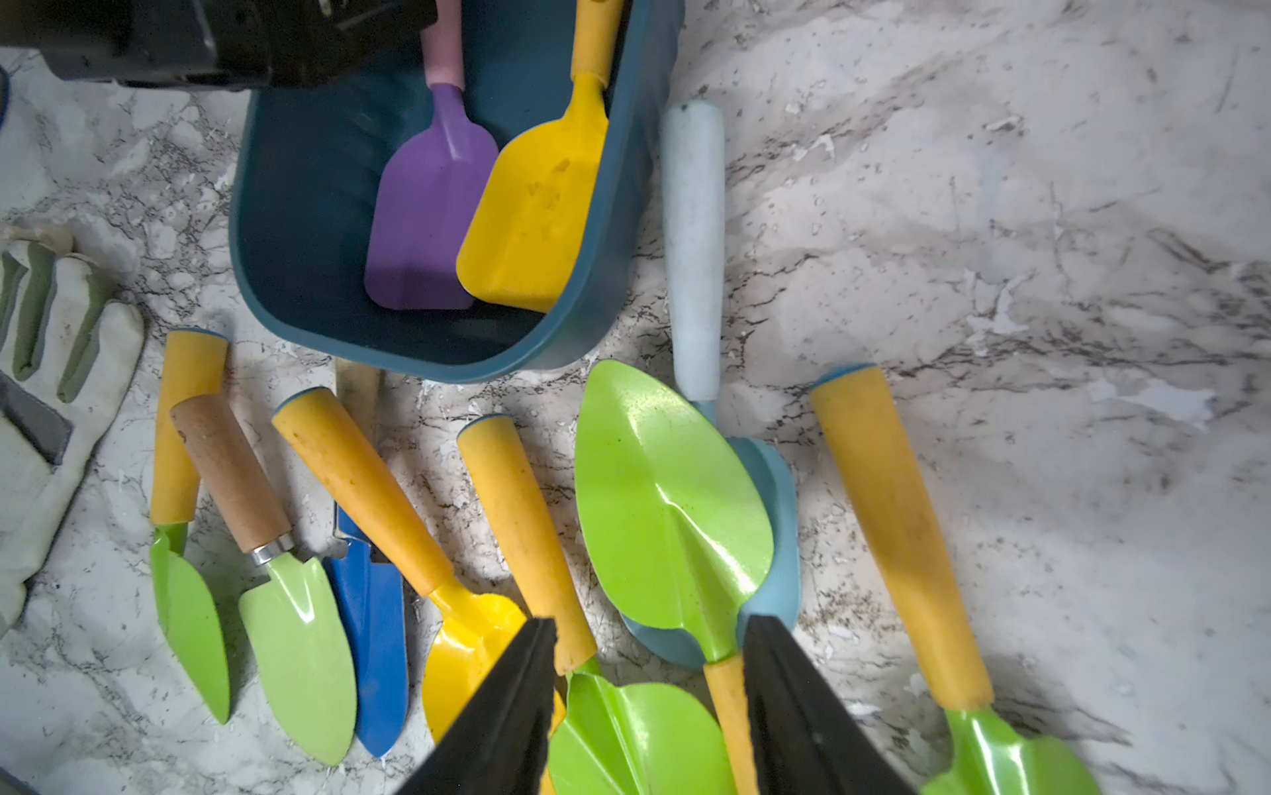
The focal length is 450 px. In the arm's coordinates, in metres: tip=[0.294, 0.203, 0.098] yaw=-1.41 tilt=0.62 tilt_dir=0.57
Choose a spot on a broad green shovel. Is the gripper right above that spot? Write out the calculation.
Broad green shovel: pixel (677, 534)
Where the gripper would land: (697, 557)
Offset right in the image ≈ -0.008 m
Offset up in the image ≈ 0.007 m
Image right, in the arm's axes = (cos(yaw), sin(yaw)) = (cos(-1.41), sin(-1.41)) = (0.160, -0.987)
Image up, in the arm's axes = (-sin(yaw), cos(yaw)) = (0.987, 0.160)
Move = offset right × image right + offset up × image up = -0.008 × (0.160, -0.987) + 0.007 × (0.987, 0.160) = (0.006, 0.009) m
Goal = tip + move = (0.294, 0.203) + (0.006, 0.009) = (0.300, 0.212) m
Distance to move = √(0.006² + 0.009²) = 0.011 m
Lined up (within 0.02 m)? 0.011 < 0.02, so yes
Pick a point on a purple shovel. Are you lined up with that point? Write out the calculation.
Purple shovel: pixel (439, 169)
Where the gripper would land: (697, 557)
Offset right in the image ≈ -0.129 m
Offset up in the image ≈ 0.167 m
Image right, in the arm's axes = (cos(yaw), sin(yaw)) = (cos(-1.41), sin(-1.41)) = (0.160, -0.987)
Image up, in the arm's axes = (-sin(yaw), cos(yaw)) = (0.987, 0.160)
Move = offset right × image right + offset up × image up = -0.129 × (0.160, -0.987) + 0.167 × (0.987, 0.160) = (0.144, 0.154) m
Goal = tip + move = (0.294, 0.203) + (0.144, 0.154) = (0.438, 0.357) m
Distance to move = √(0.144² + 0.154²) = 0.211 m
Lined up (within 0.02 m)? 0.211 ≥ 0.02, so no
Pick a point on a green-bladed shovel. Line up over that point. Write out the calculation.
Green-bladed shovel: pixel (196, 349)
Where the gripper would land: (697, 557)
Offset right in the image ≈ -0.284 m
Offset up in the image ≈ 0.087 m
Image right, in the arm's axes = (cos(yaw), sin(yaw)) = (cos(-1.41), sin(-1.41)) = (0.160, -0.987)
Image up, in the arm's axes = (-sin(yaw), cos(yaw)) = (0.987, 0.160)
Move = offset right × image right + offset up × image up = -0.284 × (0.160, -0.987) + 0.087 × (0.987, 0.160) = (0.040, 0.294) m
Goal = tip + move = (0.294, 0.203) + (0.040, 0.294) = (0.334, 0.497) m
Distance to move = √(0.040² + 0.294²) = 0.297 m
Lined up before moving (within 0.02 m)? 0.297 ≥ 0.02, so no
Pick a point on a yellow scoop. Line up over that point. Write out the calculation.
Yellow scoop: pixel (523, 241)
Where the gripper would land: (697, 557)
Offset right in the image ≈ -0.076 m
Offset up in the image ≈ 0.123 m
Image right, in the arm's axes = (cos(yaw), sin(yaw)) = (cos(-1.41), sin(-1.41)) = (0.160, -0.987)
Image up, in the arm's axes = (-sin(yaw), cos(yaw)) = (0.987, 0.160)
Move = offset right × image right + offset up × image up = -0.076 × (0.160, -0.987) + 0.123 × (0.987, 0.160) = (0.109, 0.095) m
Goal = tip + move = (0.294, 0.203) + (0.109, 0.095) = (0.403, 0.298) m
Distance to move = √(0.109² + 0.095²) = 0.145 m
Lined up before moving (within 0.02 m)? 0.145 ≥ 0.02, so no
